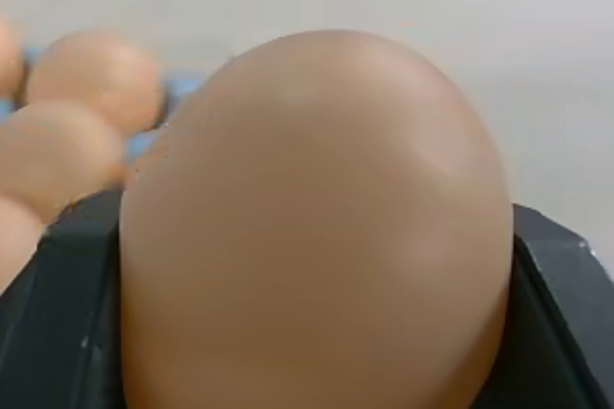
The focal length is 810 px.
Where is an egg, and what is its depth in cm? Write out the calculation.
Pixel: (319, 218)
Opposite edges: (122, 277), (508, 270)
Size in the image = √((508 - 122)² + (277 - 270)²) = 386 px
Real size ≈ 3.8 cm
Distance = focal length × real size / size in the image = 810 × 3.8 / 386 = 8.0 cm
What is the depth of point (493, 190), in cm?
8.0
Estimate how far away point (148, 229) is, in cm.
8.0
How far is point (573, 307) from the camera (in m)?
0.072
